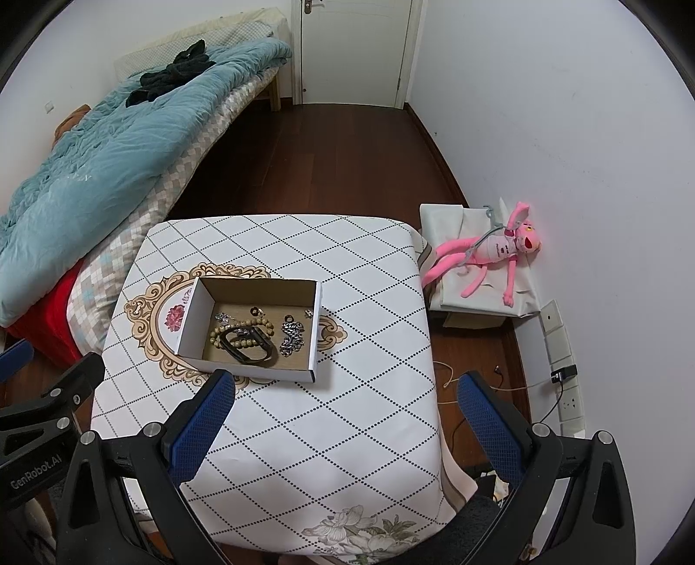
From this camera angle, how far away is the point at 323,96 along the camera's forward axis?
1.79 meters

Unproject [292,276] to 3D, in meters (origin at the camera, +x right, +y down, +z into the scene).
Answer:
(-0.088, -0.032, 0.437)

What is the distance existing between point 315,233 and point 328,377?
26.5 cm

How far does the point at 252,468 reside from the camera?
285mm

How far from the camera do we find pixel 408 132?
64.98 inches

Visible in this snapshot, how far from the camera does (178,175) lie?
0.61m

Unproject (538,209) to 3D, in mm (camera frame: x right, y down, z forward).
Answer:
(603, -268, 647)

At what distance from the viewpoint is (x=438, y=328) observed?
0.88m

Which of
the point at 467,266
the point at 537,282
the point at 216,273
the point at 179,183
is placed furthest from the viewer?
the point at 467,266

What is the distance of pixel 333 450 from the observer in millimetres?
308

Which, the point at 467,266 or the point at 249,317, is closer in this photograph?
the point at 249,317

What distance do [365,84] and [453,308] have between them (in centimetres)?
201.7

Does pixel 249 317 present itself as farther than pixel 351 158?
No

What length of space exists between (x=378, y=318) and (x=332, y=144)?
4.713 feet

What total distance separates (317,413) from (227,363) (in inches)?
5.31

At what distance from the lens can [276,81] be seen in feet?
5.06

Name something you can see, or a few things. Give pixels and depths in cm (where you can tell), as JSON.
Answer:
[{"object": "white diamond-pattern cloth", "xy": [348, 435], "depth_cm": 31.9}, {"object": "black band", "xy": [254, 354]}, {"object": "beaded bracelet", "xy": [261, 324]}, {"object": "open cardboard box", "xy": [315, 330], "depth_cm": 31.5}, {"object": "blue quilt", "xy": [109, 148]}, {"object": "pink plush toy", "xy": [491, 252], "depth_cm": 74.7}]

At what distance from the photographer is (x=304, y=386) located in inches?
13.76
